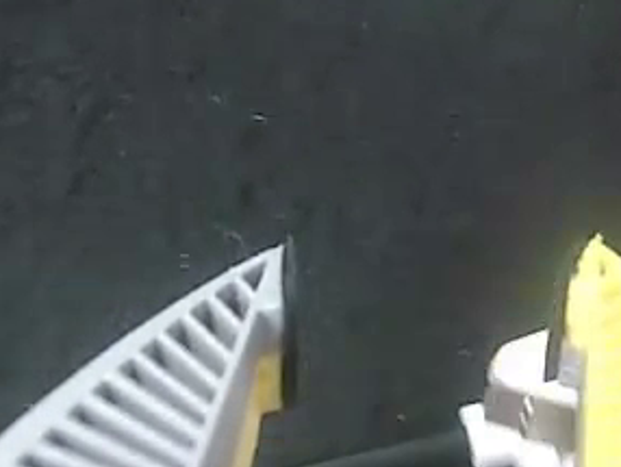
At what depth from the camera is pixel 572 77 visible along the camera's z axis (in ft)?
0.708

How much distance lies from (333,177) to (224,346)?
95 mm

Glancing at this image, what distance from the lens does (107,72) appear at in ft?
0.723

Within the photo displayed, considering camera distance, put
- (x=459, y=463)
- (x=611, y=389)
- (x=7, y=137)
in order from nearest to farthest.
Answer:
1. (x=611, y=389)
2. (x=459, y=463)
3. (x=7, y=137)

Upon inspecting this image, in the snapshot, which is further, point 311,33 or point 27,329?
point 311,33

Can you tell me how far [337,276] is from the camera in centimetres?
20.2

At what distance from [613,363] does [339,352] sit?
0.094 meters

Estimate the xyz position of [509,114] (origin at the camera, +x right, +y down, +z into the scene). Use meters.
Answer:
(0.044, -0.026, 0.213)

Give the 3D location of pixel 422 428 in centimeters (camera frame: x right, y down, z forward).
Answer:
(2.1, 3.6, 19.1)

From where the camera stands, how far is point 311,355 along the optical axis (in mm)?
196

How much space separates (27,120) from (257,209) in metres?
0.054

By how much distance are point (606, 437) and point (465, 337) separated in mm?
101

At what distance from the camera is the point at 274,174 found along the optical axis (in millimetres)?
210

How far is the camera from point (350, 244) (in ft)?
0.670

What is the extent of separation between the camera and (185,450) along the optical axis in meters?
0.101

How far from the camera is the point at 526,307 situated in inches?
7.79

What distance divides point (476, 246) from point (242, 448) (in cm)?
9.9

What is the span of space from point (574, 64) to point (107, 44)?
10.5 cm

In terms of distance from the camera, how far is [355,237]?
0.205 m

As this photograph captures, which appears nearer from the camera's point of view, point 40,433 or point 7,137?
point 40,433

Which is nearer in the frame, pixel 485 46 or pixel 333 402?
pixel 333 402

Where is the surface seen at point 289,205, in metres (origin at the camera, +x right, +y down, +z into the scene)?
(-0.004, -0.006, 0.208)

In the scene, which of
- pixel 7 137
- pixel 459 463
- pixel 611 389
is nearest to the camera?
pixel 611 389
